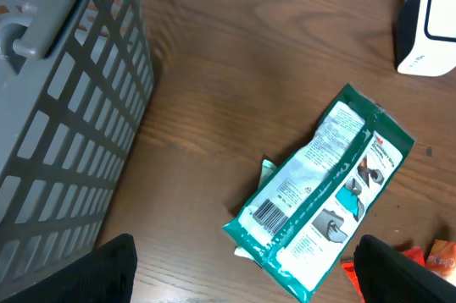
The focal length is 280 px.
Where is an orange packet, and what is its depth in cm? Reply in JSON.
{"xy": [453, 258], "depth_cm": 35.0}
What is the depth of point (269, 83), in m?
0.42
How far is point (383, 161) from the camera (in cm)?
39.0
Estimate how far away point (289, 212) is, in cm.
34.1
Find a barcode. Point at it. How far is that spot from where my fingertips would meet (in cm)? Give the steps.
Where the fingertips would meet: at (240, 250), depth ~ 9.5 cm
Barcode: at (269, 215), depth ~ 33.9 cm
Forward = object depth - fingertip depth = 33.9 - 9.5 = 24.4 cm
Right of the fingertips ~ 3.2 cm
Down from the fingertips ~ 4.3 cm
Distance = sqrt(forward**2 + right**2 + down**2) = sqrt(24.4**2 + 3.2**2 + 4.3**2) = 25.0 cm
